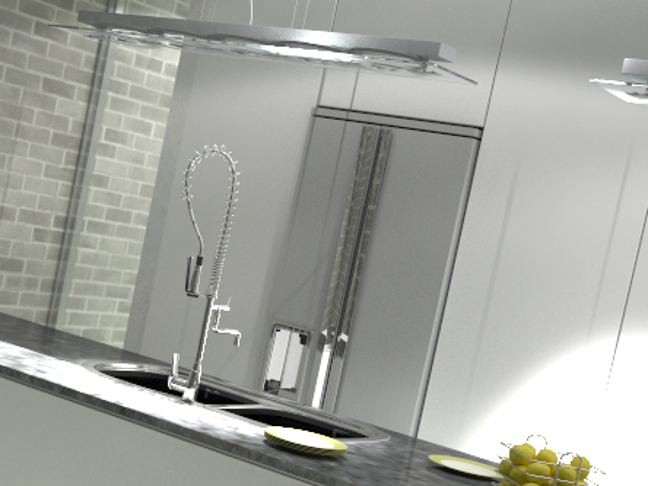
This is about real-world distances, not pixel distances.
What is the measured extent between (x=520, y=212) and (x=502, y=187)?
0.39 ft

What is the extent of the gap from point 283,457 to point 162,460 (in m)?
0.36

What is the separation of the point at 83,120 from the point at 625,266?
334cm

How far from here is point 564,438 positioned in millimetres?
4752

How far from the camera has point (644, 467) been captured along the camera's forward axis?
181 inches

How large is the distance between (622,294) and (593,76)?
79cm

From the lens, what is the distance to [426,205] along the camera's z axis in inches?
200

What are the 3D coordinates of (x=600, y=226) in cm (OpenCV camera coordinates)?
(97, -5, 476)

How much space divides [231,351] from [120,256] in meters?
1.44

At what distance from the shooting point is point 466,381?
4.97 metres

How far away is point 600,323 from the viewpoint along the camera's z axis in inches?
186

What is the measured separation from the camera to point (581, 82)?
4.85 meters

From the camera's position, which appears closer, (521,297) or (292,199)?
(521,297)

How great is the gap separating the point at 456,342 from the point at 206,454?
1.95 meters

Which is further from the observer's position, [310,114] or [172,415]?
[310,114]

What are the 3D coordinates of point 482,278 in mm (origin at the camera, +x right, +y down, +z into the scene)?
(589, 134, 4975)

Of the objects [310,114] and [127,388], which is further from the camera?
[310,114]

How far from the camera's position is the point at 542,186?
4889 millimetres

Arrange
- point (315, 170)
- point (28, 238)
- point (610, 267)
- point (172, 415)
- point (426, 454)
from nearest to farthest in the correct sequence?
1. point (172, 415)
2. point (426, 454)
3. point (610, 267)
4. point (315, 170)
5. point (28, 238)

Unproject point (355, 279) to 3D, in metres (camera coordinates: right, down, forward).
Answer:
(0.12, 0.15, 5.18)

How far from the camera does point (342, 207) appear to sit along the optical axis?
527 cm

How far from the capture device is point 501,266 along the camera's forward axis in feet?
16.2

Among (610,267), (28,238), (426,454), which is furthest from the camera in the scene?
(28,238)
